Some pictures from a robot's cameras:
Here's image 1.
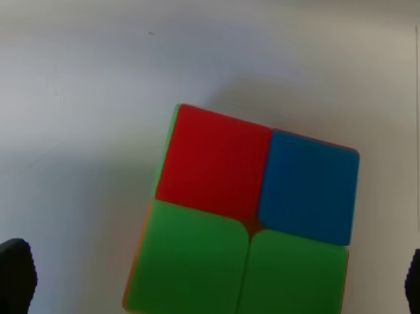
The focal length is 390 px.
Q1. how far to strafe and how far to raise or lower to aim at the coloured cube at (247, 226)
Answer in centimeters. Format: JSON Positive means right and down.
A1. {"right_cm": 0.6, "down_cm": -0.5}

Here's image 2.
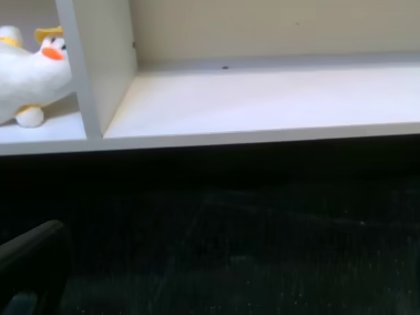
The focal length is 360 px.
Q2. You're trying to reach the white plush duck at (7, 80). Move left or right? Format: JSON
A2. {"value": "left"}

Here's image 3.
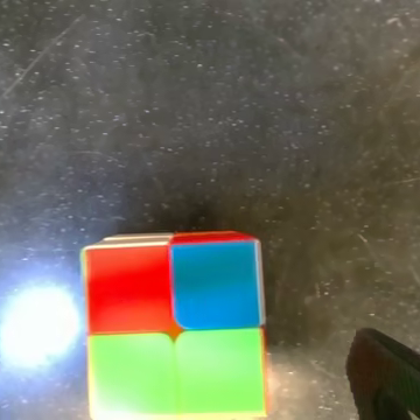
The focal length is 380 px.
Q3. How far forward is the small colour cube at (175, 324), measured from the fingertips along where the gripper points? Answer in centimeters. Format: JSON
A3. {"value_cm": 0.5}

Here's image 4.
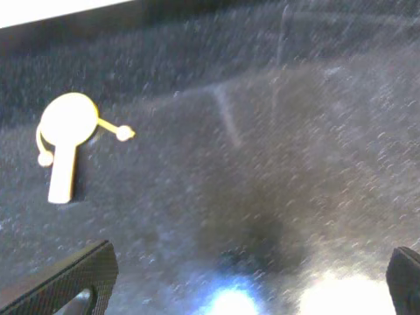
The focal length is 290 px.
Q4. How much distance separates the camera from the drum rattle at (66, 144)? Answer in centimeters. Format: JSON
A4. {"value_cm": 26.5}

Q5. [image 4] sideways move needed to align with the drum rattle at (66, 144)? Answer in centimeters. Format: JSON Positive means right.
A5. {"right_cm": -17.7}

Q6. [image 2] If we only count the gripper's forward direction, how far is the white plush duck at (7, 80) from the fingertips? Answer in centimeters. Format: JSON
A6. {"value_cm": 20.4}

